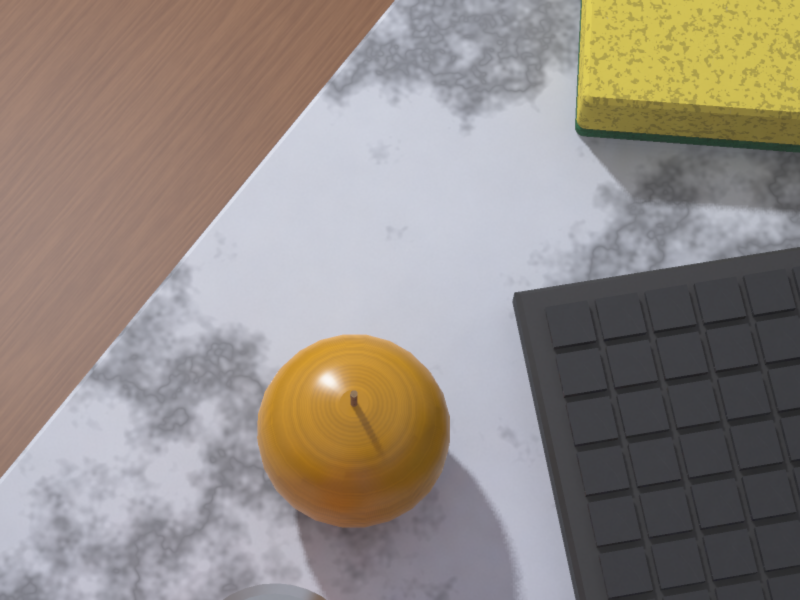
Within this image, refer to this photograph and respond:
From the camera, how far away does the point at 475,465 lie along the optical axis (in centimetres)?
74.6

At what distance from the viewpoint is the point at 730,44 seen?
77.6cm

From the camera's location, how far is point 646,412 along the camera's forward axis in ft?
2.42

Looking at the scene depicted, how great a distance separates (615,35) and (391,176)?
10.2 centimetres

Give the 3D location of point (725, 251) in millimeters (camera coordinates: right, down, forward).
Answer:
(125, -19, 779)

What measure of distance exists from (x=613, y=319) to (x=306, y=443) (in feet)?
0.44

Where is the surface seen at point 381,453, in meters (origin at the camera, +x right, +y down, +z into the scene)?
(-0.006, 0.052, 0.686)

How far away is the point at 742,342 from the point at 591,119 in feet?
0.34

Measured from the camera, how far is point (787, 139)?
2.572 feet

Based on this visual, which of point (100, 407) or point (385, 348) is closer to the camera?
point (385, 348)

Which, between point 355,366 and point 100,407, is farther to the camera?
point 100,407

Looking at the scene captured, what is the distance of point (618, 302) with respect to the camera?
2.469 ft

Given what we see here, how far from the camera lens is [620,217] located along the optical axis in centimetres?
78.4

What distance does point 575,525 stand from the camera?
725mm

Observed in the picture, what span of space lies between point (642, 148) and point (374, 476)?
0.19m

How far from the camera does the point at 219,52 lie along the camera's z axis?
5.430 feet

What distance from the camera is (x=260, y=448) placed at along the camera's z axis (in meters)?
0.71

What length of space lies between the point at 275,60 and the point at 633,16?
0.90 m

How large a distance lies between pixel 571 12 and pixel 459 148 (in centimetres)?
7.6

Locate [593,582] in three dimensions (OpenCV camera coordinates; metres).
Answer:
(0.069, 0.100, 0.717)
